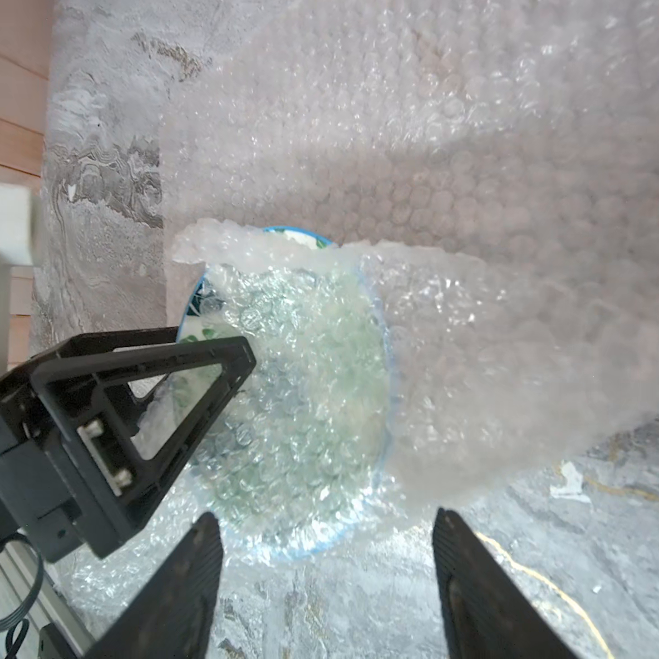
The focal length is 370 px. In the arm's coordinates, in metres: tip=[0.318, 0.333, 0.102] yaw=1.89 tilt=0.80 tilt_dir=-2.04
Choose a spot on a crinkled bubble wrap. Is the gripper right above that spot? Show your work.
Crinkled bubble wrap: pixel (503, 133)
Going straight down, the gripper lands at: (451, 455)
Error right in the image ≈ 0.025 m
Error up in the image ≈ 0.129 m
Image right, in the arm's axes = (cos(yaw), sin(yaw)) = (cos(1.89), sin(1.89)) = (-0.314, 0.949)
Image up, in the arm's axes = (-sin(yaw), cos(yaw)) = (-0.949, -0.314)
Move = error right × image right + error up × image up = 0.025 × (-0.314, 0.949) + 0.129 × (-0.949, -0.314) = (-0.130, -0.017) m
Goal = tip + move = (0.318, 0.333) + (-0.130, -0.017) = (0.188, 0.316) m
Distance to move = √((-0.130)² + (-0.017)²) = 0.131 m
Lined up (within 0.02 m)? 0.131 ≥ 0.02, so no
